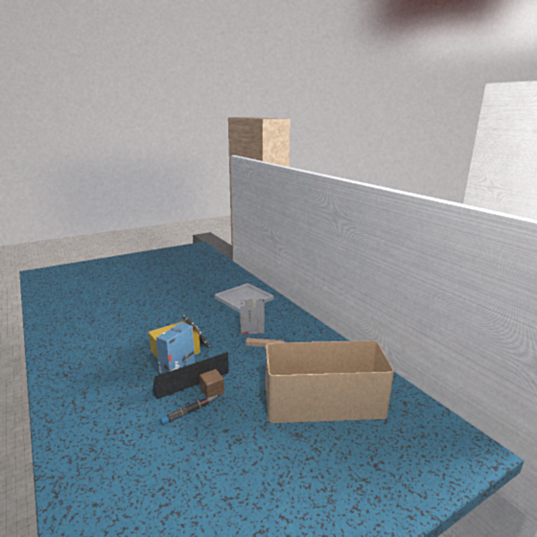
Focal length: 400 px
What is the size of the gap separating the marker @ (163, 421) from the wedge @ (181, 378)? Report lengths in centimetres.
5
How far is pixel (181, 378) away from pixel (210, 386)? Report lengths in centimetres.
6
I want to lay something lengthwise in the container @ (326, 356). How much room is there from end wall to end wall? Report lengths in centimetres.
21
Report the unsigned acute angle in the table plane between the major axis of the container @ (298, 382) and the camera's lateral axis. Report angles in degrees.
3
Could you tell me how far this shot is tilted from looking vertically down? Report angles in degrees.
68
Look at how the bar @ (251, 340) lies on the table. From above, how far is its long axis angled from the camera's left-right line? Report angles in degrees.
7
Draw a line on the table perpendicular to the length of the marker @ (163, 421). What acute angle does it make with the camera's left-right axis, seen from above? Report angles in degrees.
53
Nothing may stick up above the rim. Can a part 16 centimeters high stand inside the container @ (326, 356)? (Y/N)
N.
